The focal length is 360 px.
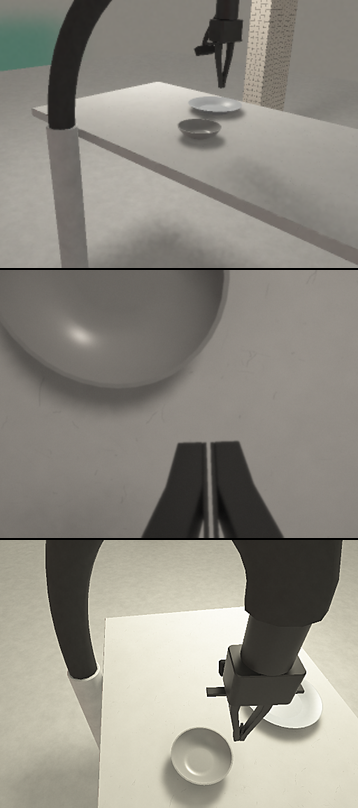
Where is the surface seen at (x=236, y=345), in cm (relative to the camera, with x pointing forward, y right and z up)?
(24.1, 3.9, 3.9)

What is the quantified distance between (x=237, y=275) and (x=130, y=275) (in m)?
0.065

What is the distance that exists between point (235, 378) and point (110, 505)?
0.159 m

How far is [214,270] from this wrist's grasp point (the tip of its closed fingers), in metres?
0.128

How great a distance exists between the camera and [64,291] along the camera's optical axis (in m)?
0.224

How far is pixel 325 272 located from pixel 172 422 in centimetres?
14.5

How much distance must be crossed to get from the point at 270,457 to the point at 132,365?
0.135 meters

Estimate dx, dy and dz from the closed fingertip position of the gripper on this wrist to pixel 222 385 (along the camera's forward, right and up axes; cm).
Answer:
(15.1, 2.2, 2.9)

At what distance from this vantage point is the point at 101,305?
22.8 centimetres

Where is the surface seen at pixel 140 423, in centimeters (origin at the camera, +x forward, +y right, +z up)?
(27.5, -2.9, -1.5)

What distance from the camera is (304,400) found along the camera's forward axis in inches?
10.21

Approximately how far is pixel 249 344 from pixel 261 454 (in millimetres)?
94

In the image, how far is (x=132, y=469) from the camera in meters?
0.297

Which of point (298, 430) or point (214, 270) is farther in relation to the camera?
point (298, 430)

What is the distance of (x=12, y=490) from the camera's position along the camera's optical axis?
312 mm

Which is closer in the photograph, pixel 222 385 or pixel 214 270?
pixel 214 270

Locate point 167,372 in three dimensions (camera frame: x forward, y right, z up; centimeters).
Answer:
(21.7, -0.7, 1.9)

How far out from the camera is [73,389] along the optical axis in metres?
0.262

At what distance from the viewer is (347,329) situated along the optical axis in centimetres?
23.2

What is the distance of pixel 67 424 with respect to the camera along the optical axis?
277 millimetres

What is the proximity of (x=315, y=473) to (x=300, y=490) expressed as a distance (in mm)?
22

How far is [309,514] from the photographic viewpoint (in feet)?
1.037
